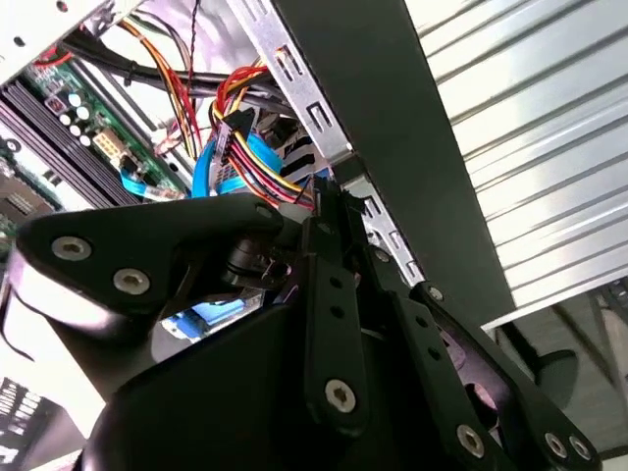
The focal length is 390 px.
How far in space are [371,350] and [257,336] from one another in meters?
0.03

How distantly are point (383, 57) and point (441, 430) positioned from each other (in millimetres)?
113

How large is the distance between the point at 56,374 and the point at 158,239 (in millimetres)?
30

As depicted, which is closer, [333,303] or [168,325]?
[333,303]

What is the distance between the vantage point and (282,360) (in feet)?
0.24

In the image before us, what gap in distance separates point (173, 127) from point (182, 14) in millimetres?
78

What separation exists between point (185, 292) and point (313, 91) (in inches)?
3.33

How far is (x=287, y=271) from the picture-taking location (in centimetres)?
11.7

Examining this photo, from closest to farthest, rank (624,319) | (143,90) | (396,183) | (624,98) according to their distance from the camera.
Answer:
(396,183) → (143,90) → (624,98) → (624,319)

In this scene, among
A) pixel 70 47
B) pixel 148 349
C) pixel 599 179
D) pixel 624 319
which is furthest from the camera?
pixel 624 319

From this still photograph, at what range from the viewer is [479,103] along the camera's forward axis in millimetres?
323

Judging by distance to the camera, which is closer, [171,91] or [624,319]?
[171,91]

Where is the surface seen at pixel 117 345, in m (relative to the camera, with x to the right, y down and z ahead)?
(-0.035, 0.020, 0.069)

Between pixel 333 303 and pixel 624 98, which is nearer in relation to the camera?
pixel 333 303

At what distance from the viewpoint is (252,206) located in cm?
11.1

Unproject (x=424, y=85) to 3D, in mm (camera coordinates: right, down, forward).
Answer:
(40, -52, 137)

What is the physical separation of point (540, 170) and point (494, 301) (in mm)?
219

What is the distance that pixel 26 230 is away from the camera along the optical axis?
2.63 inches

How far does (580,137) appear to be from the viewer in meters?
0.35

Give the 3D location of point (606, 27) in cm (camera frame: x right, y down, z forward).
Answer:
(22.5, -15.7, 29.4)

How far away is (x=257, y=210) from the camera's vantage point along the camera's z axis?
0.367ft

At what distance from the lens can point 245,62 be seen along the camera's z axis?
28.3cm

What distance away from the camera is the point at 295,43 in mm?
129
